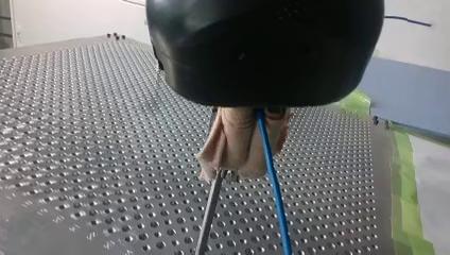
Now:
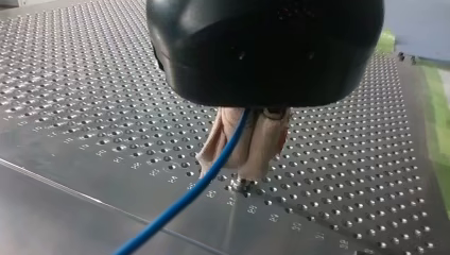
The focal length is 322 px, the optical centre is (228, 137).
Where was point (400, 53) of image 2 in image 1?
[375, 117]
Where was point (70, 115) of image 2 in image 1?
[35, 173]
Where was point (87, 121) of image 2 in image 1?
[51, 182]
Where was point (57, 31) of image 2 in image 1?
[40, 78]
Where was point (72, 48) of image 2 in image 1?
[51, 97]
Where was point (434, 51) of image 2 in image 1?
[408, 116]
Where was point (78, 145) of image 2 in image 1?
[36, 209]
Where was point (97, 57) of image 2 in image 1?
[74, 109]
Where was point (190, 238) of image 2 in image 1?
out of view
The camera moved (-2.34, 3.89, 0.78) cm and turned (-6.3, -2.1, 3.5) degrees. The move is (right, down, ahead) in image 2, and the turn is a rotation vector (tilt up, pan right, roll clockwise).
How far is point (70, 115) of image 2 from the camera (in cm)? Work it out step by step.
Same point in image 1: (35, 173)
Lens distortion: small
With the camera's turn undone = (35, 173) rotated by (6.3, 2.1, -3.5) degrees = (54, 148)
Parallax in y = 148 - 115 = 33 px
Pixels from centre = 148 - 137 = 11 px
Depth = (focal length · move down - pixels from centre · move ahead) / parallax = (322 · 3.89 - 11 · 0.78) / 33 = (1252.58 - 8.58) / 33 = 1244 / 33 = 37.7 cm
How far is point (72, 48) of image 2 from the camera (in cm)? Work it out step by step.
Same point in image 1: (51, 97)
Lens distortion: small
With the camera's turn undone = (51, 97) rotated by (6.3, 2.1, -3.5) degrees = (60, 72)
Parallax in y = 72 - 48 = 24 px
Pixels from centre = 72 - 137 = -65 px
Depth = (focal length · move down - pixels from centre · move ahead) / parallax = (322 · 3.89 - (-65) · 0.78) / 24 = (1252.58 - (-50.7)) / 24 = 1303.28 / 24 = 54.3 cm
